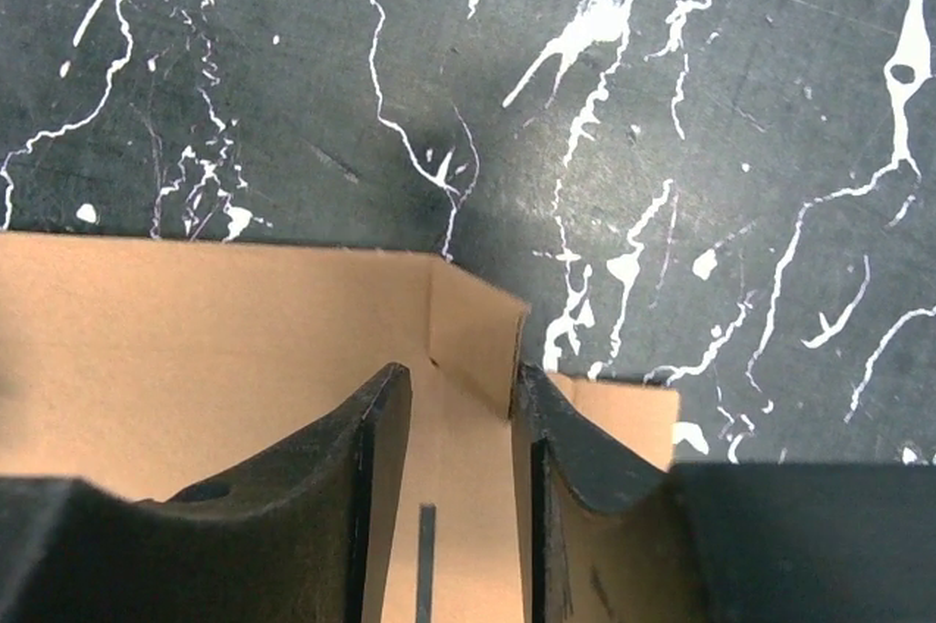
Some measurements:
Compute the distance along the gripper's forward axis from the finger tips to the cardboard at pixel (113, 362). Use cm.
1.2 centimetres
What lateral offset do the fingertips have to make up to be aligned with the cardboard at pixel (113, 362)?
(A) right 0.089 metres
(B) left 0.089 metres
B
